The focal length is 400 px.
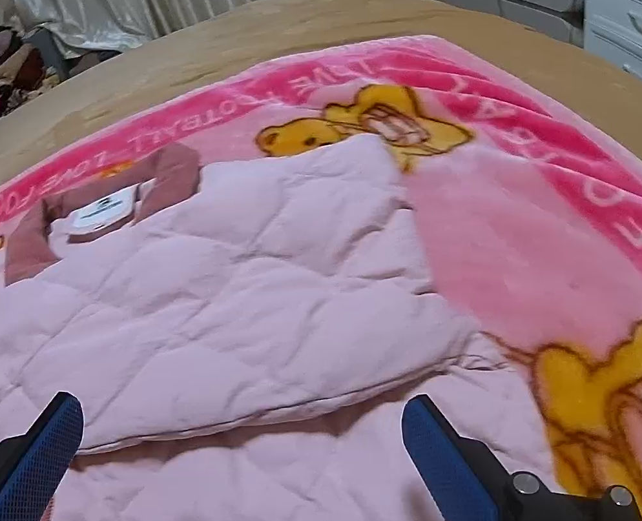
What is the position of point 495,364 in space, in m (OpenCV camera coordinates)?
(0.092, 0.051, 0.186)

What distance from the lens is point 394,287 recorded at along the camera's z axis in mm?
207

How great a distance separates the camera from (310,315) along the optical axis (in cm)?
20.1

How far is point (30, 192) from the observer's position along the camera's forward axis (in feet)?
1.66

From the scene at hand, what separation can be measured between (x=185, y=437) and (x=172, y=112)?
53.2cm

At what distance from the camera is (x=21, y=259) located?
32.1 centimetres

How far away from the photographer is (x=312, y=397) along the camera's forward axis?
6.74 inches

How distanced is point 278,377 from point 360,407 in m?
0.04

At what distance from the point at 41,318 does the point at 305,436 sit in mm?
196

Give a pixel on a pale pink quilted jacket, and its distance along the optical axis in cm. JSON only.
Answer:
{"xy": [220, 278], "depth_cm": 23.5}

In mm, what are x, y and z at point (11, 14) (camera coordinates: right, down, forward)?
(-1861, -1686, 1596)

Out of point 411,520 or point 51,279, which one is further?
point 51,279

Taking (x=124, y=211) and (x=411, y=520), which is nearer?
(x=411, y=520)

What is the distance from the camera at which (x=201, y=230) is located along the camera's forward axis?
0.855 ft

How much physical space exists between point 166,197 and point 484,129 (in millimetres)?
320

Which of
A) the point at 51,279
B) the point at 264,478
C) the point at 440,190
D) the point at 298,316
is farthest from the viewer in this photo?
the point at 440,190

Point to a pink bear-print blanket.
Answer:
[588, 175]

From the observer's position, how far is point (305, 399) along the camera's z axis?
170mm

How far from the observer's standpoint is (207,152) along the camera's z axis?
1.480 feet

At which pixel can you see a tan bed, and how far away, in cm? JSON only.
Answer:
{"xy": [278, 20], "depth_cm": 95.9}
